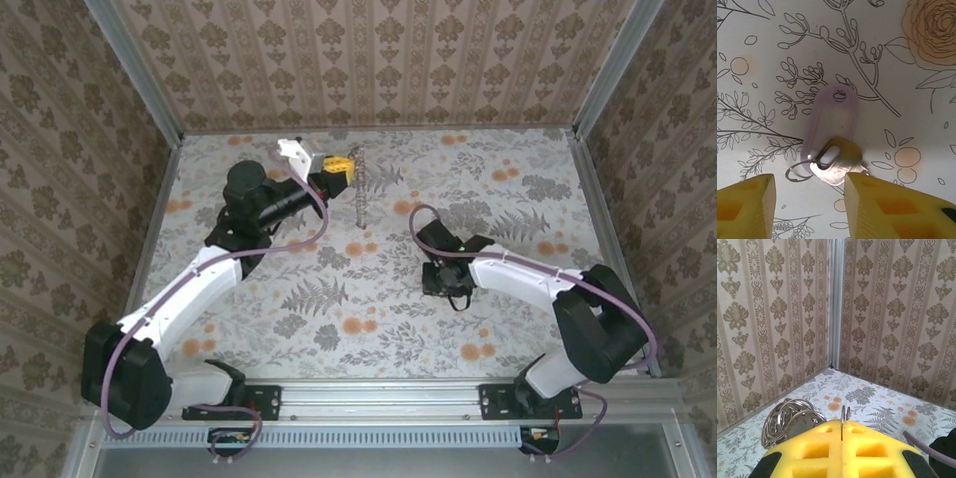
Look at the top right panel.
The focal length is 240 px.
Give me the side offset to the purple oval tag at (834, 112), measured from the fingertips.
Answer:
1.2 cm right.
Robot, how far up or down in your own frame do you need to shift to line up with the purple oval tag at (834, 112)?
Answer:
1.5 cm up.
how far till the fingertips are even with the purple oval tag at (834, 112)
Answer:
3.1 cm.
